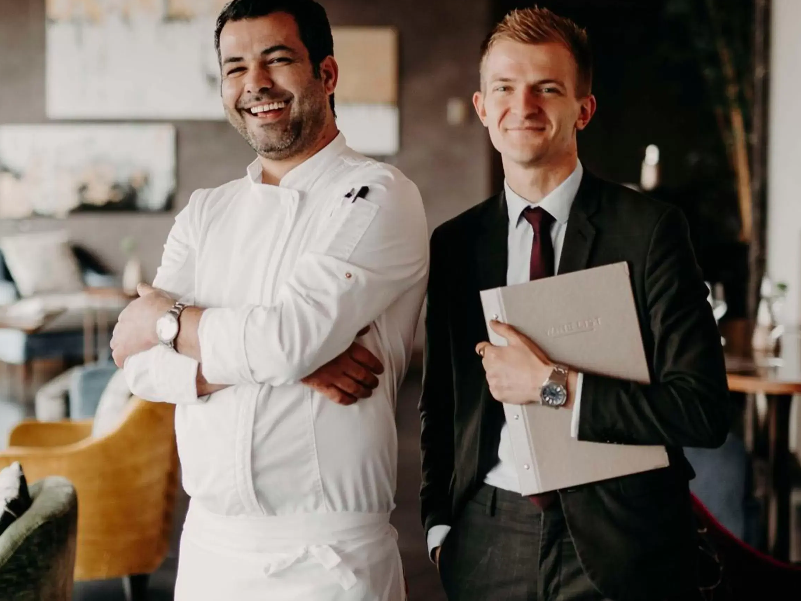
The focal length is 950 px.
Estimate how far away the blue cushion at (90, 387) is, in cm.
444.1
